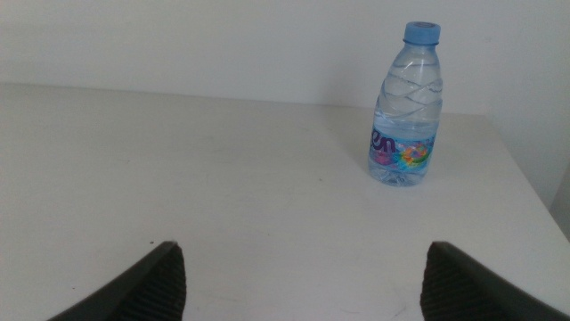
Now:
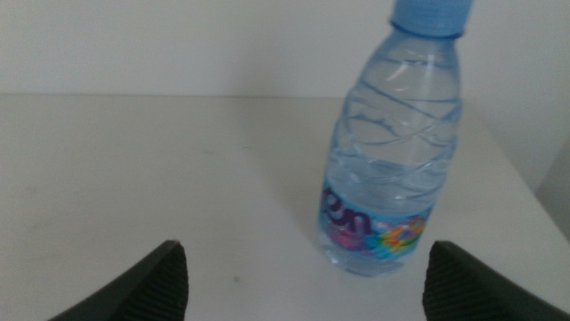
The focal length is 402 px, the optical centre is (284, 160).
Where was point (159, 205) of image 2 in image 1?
[278, 149]
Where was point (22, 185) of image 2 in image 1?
[204, 135]
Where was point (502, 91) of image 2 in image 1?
[514, 110]
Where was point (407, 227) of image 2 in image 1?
[415, 149]
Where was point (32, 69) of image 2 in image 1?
[204, 81]
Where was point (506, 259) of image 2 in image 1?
[485, 190]
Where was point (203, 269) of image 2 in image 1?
[302, 175]
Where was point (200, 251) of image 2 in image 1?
[301, 168]
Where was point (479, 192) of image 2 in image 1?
[479, 161]
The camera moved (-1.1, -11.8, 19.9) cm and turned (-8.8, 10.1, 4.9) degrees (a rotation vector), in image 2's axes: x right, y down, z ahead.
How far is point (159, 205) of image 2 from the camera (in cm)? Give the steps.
Same point in image 1: (278, 149)
Lens distortion: small
Corrected for the turn = (278, 149) rotated by (8.8, -10.1, -4.9) degrees = (202, 89)
Disparity in y = 89 - 205 = -116 px
Pixels from centre = 89 - 160 = -71 px
Depth = (focal length * move down - pixels from centre * move ahead) / disparity = (402 * (-11.8) - (-71) * 19.9) / (-116) = (-4743.6 - (-1412.9)) / (-116) = -3330.7 / (-116) = 28.7 cm
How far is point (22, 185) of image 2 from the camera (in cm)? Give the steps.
Same point in image 1: (204, 135)
Lens distortion: small
Corrected for the turn = (204, 135) rotated by (8.8, -10.1, -4.9) degrees = (119, 79)
Disparity in y = 79 - 185 = -106 px
Pixels from centre = 79 - 160 = -81 px
Depth = (focal length * move down - pixels from centre * move ahead) / disparity = (402 * (-11.8) - (-81) * 19.9) / (-106) = (-4743.6 - (-1611.9)) / (-106) = -3131.7 / (-106) = 29.5 cm
